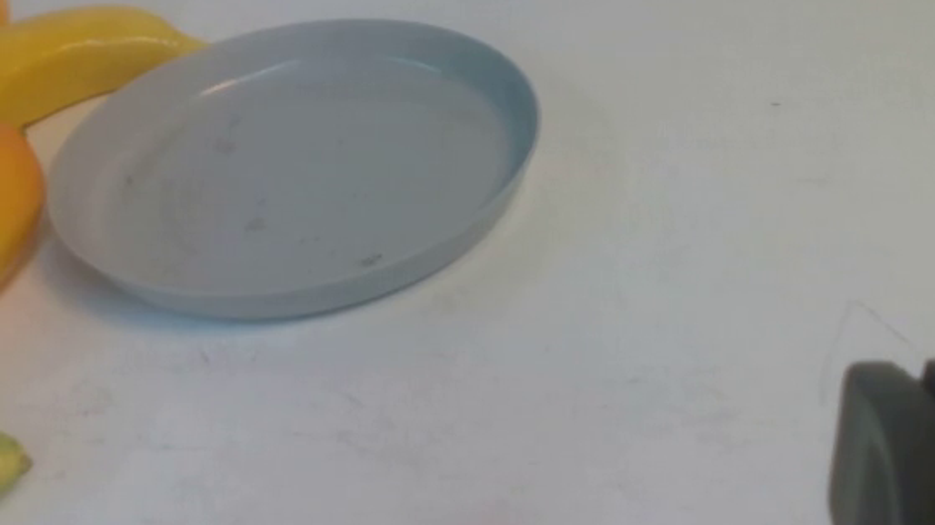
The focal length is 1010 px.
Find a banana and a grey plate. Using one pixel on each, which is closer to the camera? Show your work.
Banana: pixel (84, 56), depth ≈ 46.7 cm
Grey plate: pixel (303, 164), depth ≈ 42.3 cm
Comparison: 42.3 < 46.7
Answer: grey plate
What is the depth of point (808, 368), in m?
0.322
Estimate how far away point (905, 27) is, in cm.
49.3
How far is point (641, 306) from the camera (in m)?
0.348
